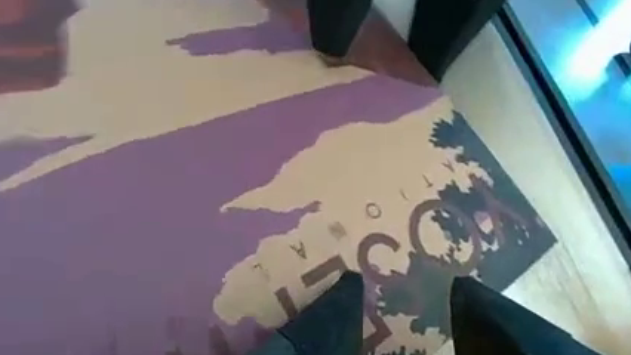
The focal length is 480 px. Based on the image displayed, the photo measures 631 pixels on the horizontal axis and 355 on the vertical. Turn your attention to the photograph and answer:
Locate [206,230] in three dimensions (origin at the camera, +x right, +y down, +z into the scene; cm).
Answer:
(-2.3, 1.1, 10.4)

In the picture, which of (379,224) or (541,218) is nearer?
(379,224)

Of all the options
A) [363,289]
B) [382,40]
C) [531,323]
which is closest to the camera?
[531,323]

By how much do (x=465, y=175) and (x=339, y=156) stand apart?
4.1cm

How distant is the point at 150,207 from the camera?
103 mm

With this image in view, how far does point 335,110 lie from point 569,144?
95mm

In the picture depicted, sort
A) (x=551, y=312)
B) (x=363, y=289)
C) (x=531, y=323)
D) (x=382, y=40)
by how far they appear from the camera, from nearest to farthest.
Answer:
(x=531, y=323)
(x=363, y=289)
(x=551, y=312)
(x=382, y=40)

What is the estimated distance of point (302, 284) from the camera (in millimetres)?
105

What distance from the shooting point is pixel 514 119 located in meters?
0.162

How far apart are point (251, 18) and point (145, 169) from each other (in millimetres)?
55

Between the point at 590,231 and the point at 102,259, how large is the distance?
5.57 inches

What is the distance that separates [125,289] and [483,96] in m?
0.126

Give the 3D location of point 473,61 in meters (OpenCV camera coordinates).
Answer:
(0.056, -0.041, 0.169)

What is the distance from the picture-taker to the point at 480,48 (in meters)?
0.175

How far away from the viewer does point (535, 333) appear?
0.220 feet

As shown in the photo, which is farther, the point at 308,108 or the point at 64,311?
the point at 308,108

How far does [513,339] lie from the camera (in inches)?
2.59

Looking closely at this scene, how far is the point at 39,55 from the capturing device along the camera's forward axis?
0.111 metres

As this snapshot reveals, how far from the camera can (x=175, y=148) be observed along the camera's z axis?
4.35 inches

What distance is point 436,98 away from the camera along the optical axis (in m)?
0.149

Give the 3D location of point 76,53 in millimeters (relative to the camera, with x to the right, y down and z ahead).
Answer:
(-54, -28, 114)

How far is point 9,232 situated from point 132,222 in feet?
0.068

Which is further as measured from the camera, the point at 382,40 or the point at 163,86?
the point at 382,40
